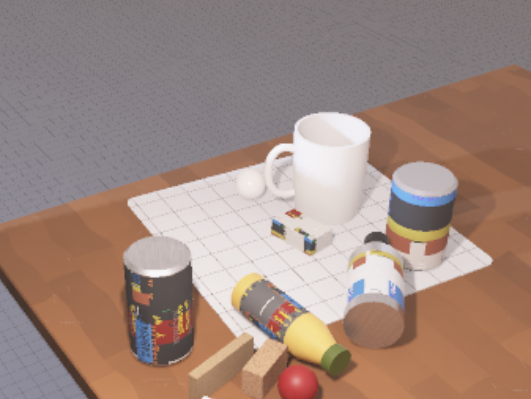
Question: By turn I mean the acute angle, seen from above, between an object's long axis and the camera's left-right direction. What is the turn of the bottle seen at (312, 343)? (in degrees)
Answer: 50

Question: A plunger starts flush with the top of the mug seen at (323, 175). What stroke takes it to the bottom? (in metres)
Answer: 0.109

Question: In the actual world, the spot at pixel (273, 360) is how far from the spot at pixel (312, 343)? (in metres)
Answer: 0.045

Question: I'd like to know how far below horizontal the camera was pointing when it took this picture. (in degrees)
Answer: 32

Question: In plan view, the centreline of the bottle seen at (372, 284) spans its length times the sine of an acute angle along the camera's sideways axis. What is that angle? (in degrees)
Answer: 6

